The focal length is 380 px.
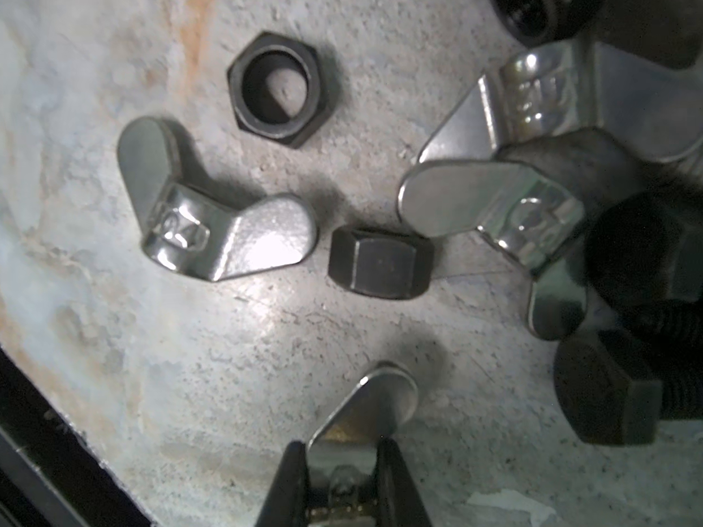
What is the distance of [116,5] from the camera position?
8.9 cm

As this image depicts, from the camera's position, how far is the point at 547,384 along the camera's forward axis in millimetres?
102

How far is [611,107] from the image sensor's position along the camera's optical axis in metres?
0.076

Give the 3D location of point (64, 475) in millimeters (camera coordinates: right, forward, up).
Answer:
(-83, 110, -57)

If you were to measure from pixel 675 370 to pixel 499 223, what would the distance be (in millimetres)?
50

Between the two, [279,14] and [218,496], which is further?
[218,496]

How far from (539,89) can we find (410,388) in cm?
6.7

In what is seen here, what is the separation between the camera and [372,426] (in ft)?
0.311

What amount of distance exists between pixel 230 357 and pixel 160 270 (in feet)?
0.094

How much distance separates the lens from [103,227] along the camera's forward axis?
0.324 ft

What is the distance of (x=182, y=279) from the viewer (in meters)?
0.100

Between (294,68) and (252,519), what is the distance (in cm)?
11.3

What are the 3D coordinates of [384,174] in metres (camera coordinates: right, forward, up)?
(0.008, 0.094, 0.021)

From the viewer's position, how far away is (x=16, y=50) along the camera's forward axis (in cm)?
9.2

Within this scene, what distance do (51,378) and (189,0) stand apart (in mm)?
102

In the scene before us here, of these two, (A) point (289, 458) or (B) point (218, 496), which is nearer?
(A) point (289, 458)

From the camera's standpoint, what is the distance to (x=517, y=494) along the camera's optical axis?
10.7cm

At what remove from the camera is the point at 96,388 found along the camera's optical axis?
0.106 metres

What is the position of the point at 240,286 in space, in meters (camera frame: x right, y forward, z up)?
(-0.029, 0.100, -0.006)

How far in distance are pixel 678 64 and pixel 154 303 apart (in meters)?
0.130
